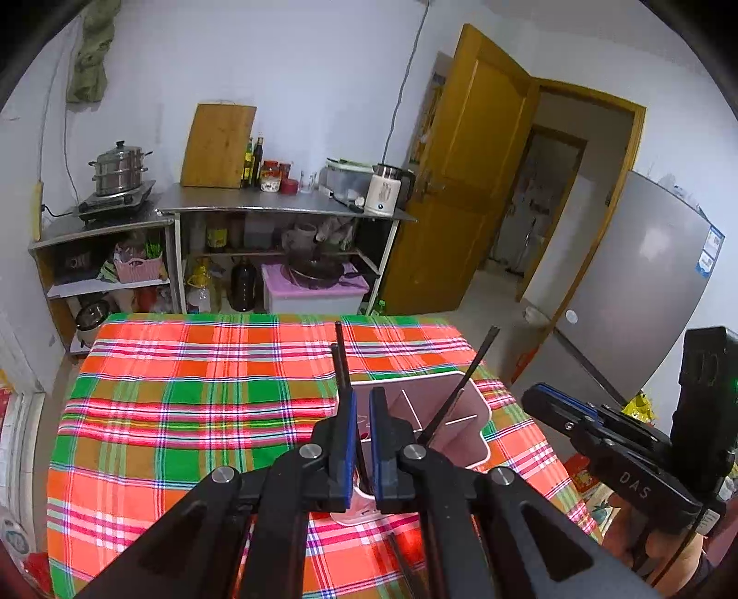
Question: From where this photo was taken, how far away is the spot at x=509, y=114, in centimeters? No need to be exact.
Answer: 127

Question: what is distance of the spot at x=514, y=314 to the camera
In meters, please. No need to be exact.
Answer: 2.57

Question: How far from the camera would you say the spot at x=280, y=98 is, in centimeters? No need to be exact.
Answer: 107

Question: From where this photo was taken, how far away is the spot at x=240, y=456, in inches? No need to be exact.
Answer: 11

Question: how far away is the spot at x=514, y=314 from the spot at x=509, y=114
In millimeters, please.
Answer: 1894

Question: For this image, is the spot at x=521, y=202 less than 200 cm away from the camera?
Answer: no

